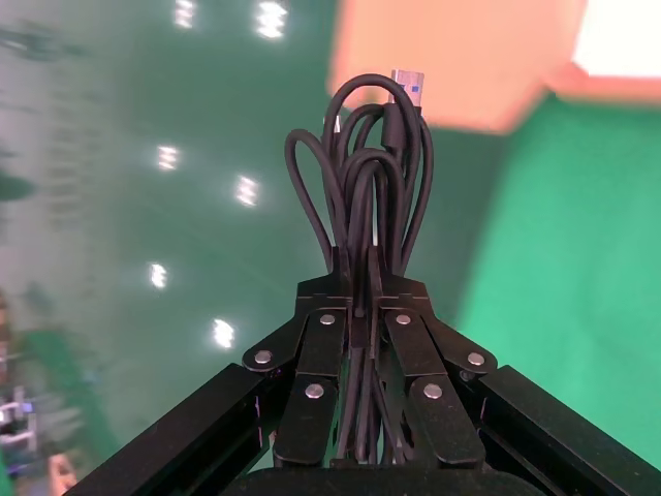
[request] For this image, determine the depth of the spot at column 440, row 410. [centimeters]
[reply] Depth: 8.6 cm.
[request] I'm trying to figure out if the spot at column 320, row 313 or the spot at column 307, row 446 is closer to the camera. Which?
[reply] I'd say the spot at column 307, row 446.
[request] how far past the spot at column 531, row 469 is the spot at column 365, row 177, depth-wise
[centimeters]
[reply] Something like 5.7 cm.
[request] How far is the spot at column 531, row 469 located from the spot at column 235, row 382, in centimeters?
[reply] They're about 6.3 cm apart.
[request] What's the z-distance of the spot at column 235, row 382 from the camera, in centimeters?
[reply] It's 9.7 cm away.
